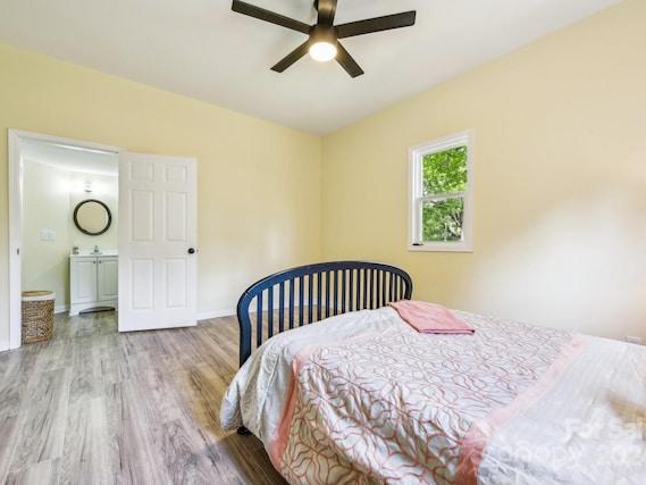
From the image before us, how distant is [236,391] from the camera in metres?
1.40

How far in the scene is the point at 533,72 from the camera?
2.42 metres

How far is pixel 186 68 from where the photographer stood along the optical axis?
9.37 ft

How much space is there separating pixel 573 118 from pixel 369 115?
219cm

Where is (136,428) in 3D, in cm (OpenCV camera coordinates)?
(-100, 100, 154)

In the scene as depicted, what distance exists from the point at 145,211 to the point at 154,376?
1829 mm

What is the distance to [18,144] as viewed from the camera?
2.62 meters

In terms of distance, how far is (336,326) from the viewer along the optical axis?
1496mm

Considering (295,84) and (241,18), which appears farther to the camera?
(295,84)

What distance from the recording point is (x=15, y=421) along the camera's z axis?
5.12 feet

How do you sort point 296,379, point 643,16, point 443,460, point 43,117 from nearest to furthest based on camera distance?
point 443,460 < point 296,379 < point 643,16 < point 43,117

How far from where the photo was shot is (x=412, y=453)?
795 mm

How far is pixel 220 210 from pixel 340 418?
10.7ft

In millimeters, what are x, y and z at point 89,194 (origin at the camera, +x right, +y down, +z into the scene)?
(-3612, -734, 4431)

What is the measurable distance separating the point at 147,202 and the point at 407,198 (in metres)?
2.92

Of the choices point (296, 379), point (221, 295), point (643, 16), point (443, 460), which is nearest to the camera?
point (443, 460)

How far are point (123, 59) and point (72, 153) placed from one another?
1.63 meters

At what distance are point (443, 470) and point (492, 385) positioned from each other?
35 cm

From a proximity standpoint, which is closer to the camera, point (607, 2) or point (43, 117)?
point (607, 2)

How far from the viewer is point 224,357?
2.50 meters

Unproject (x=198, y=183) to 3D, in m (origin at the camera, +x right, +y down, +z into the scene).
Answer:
(-1.55, -0.73, 3.57)

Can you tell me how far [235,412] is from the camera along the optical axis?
141 centimetres

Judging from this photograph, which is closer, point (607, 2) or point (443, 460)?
point (443, 460)
